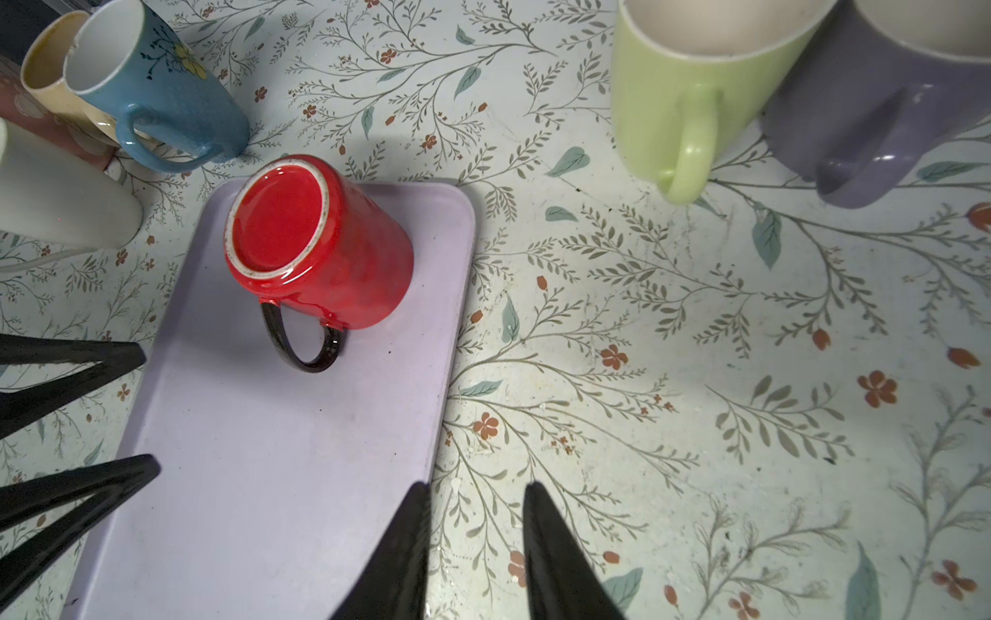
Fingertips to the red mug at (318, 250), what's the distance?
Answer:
About 14.3 centimetres
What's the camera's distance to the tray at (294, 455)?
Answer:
About 25.2 centimetres
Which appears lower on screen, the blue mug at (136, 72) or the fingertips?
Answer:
The fingertips
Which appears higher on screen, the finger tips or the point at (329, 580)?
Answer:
The finger tips
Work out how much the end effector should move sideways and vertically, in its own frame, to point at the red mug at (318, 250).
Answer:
Left 8.1 centimetres; up 2.8 centimetres
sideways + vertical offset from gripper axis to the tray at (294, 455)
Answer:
Left 13.0 centimetres; down 11.8 centimetres
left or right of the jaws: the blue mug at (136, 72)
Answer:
Left
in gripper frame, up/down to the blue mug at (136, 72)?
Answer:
Up 11.4 centimetres
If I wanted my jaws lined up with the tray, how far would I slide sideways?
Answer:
Left 13.0 centimetres
